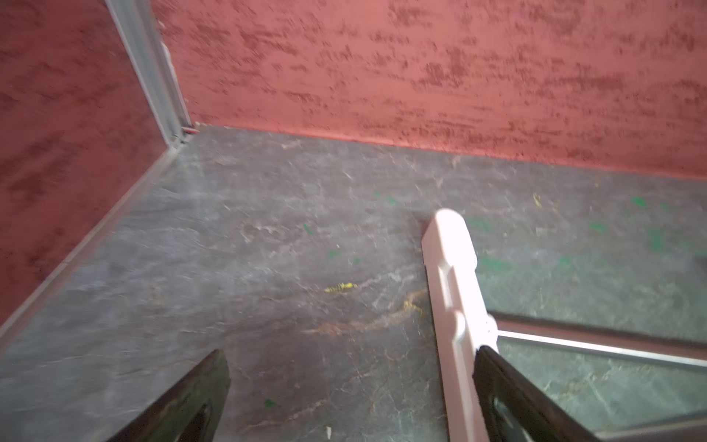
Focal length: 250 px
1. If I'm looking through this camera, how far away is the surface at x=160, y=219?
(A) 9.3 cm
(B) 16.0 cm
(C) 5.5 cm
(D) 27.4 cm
(D)
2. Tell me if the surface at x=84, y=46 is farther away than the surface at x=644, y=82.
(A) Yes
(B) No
(B)
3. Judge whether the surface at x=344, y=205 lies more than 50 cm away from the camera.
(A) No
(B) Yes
(A)
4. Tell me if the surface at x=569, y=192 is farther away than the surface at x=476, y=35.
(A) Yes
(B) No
(A)
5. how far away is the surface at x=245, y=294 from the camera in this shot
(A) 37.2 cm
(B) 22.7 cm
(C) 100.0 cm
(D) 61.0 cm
(B)
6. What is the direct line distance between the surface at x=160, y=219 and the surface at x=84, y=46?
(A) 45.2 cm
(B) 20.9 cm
(B)
